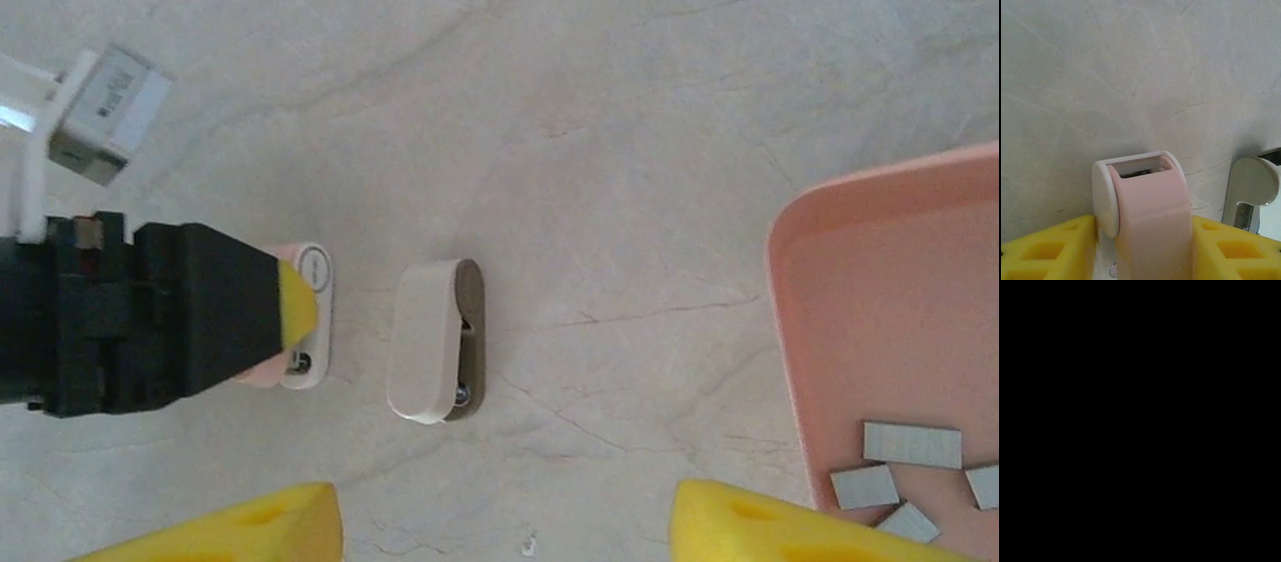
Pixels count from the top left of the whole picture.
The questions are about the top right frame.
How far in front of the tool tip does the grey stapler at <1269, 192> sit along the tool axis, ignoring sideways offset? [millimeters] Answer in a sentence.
The approach-axis offset between the TCP and the grey stapler at <1269, 192> is 16 millimeters.

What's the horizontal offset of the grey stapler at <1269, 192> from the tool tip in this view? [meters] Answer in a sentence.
To line the gripper up with the grey stapler at <1269, 192>, it needs to move 0.060 meters to the right.

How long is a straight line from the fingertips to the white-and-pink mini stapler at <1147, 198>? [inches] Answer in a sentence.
The white-and-pink mini stapler at <1147, 198> sits 1.1 inches from the gripper's fingertips.

